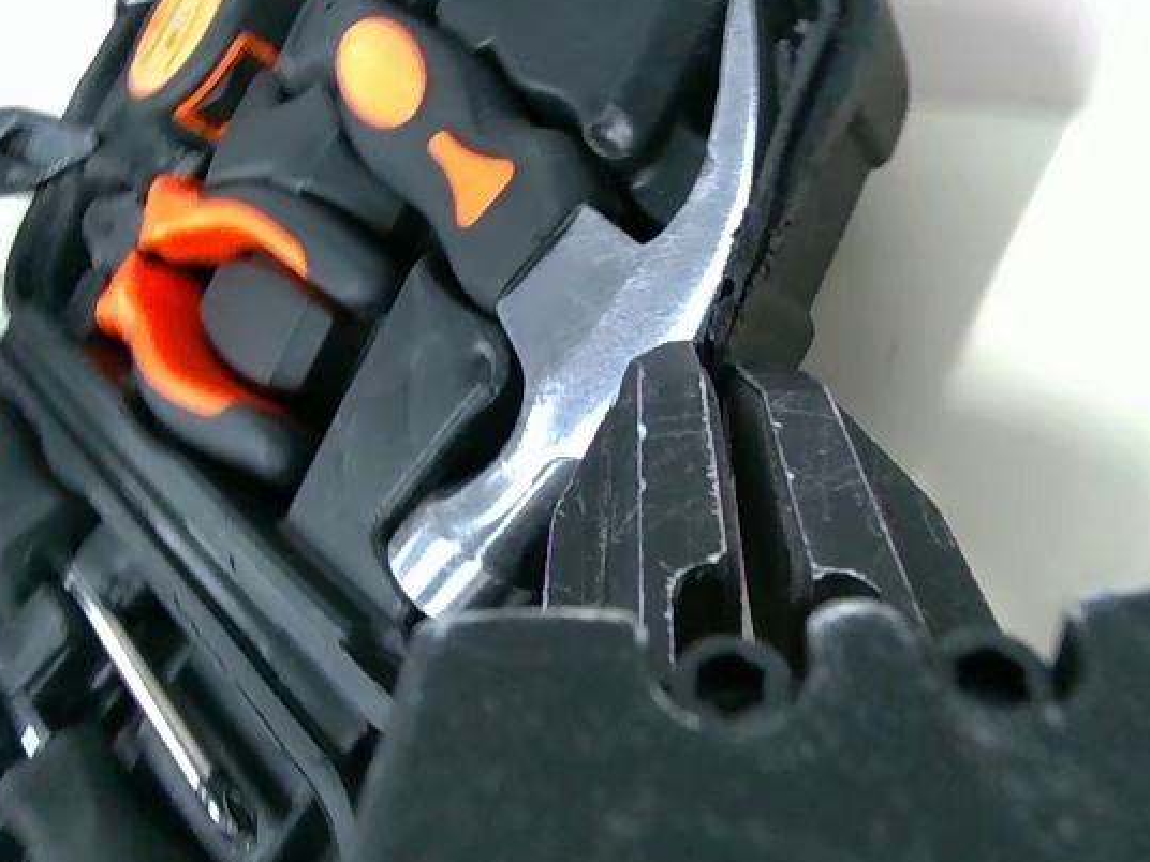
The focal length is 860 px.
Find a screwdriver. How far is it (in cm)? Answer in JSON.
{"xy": [498, 181], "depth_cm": 13.3}
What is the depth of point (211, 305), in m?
0.19
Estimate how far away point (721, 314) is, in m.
0.10
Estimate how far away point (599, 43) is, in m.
0.13
